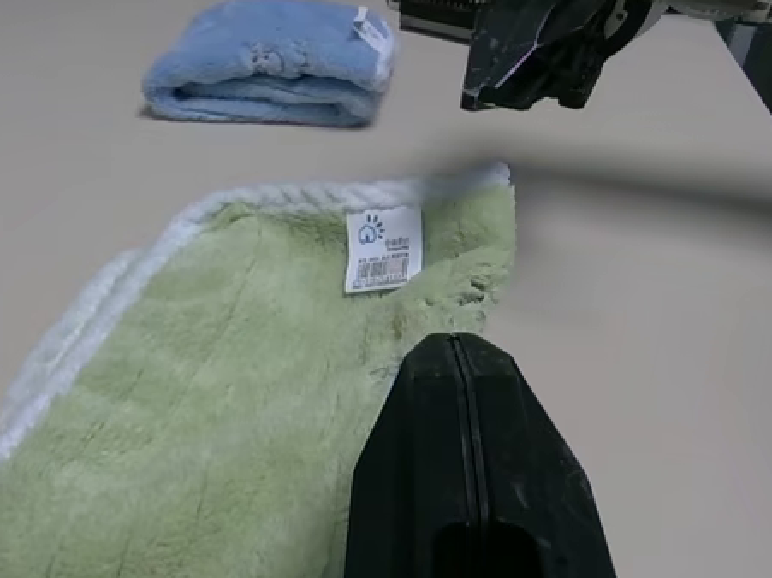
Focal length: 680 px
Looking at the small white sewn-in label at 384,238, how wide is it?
25 mm

